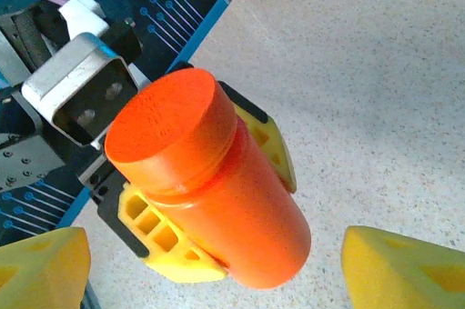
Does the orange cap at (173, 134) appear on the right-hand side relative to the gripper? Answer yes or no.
no
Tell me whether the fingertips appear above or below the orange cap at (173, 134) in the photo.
below
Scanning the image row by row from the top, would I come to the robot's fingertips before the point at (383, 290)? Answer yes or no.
yes
